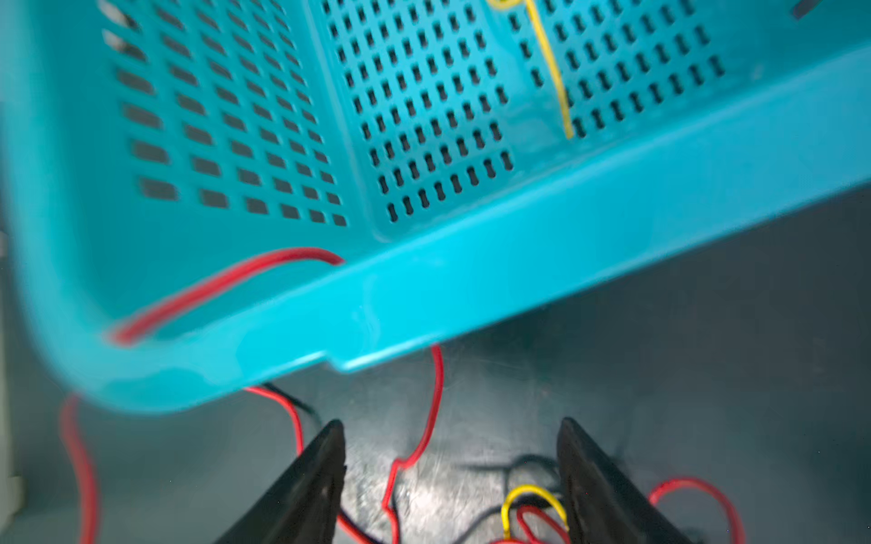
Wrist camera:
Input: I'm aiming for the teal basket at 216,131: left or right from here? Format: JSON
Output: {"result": "left"}
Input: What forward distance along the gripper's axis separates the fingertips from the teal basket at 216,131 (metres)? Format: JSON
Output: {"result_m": 0.046}
